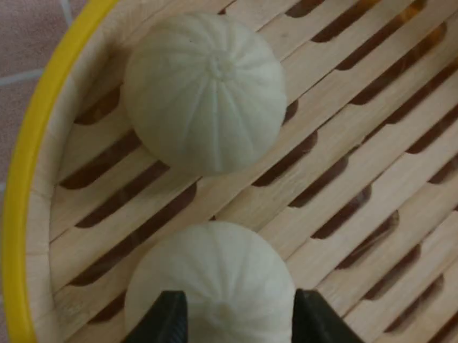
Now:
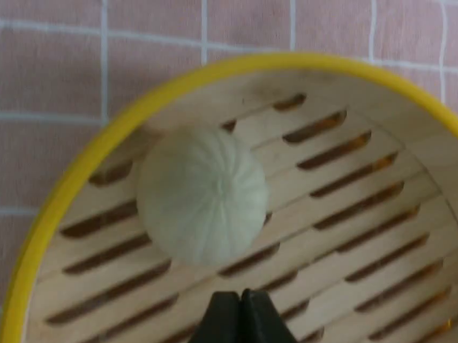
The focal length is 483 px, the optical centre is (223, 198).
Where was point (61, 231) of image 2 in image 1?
[62, 183]
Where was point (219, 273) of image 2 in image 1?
[255, 184]
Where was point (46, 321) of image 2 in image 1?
[73, 283]
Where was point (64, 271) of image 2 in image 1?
[77, 224]
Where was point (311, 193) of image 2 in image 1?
[338, 66]
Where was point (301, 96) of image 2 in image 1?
out of view
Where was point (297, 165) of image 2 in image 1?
[312, 39]
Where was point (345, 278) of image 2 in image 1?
[407, 150]
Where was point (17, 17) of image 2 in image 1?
out of view
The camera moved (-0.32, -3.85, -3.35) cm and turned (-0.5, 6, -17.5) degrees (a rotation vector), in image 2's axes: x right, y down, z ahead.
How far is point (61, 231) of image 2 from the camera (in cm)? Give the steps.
Same point in image 1: (62, 183)
Lens distortion: small
Without the rotation = (62, 183) rotated by (0.5, -6, 17.5) degrees = (18, 121)
Shift in y = 121 - 231 = -110 px
Pixels from centre = 121 - 198 = -77 px
Depth = (focal length · move down - pixels from centre · move ahead) / shift = (483 · (-3.85) - (-77) · (-3.35)) / (-110) = (-1859.55 - 257.95) / (-110) = -2117.5 / (-110) = 19.2 cm
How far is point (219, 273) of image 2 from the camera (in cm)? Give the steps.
Same point in image 1: (255, 184)
Lens distortion: small
Without the rotation = (255, 184) rotated by (0.5, -6, 17.5) degrees = (209, 182)
Shift in y = 182 - 273 = -91 px
Pixels from centre = 182 - 198 = -16 px
Depth = (focal length · move down - pixels from centre · move ahead) / shift = (483 · (-3.85) - (-16) · (-3.35)) / (-91) = (-1859.55 - 53.6) / (-91) = -1913.15 / (-91) = 21.0 cm
